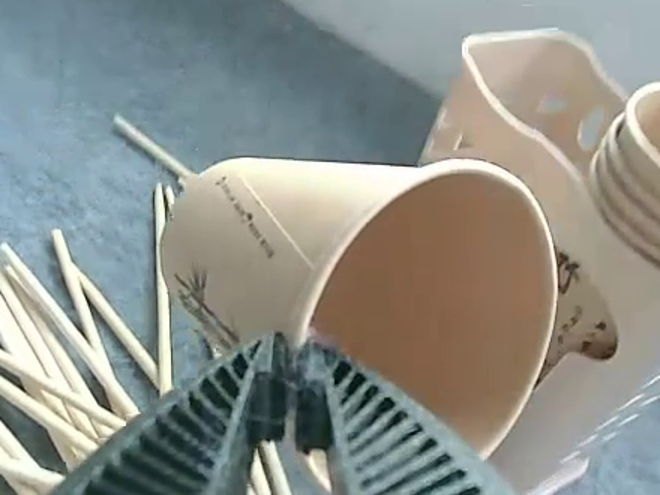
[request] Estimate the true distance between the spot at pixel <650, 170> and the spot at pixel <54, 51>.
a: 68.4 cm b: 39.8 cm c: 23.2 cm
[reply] b
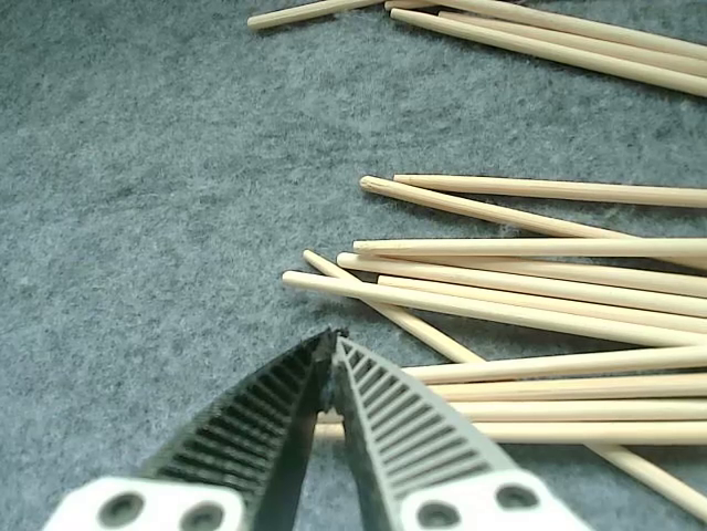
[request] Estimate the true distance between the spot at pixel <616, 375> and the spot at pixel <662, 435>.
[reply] 1.8 cm
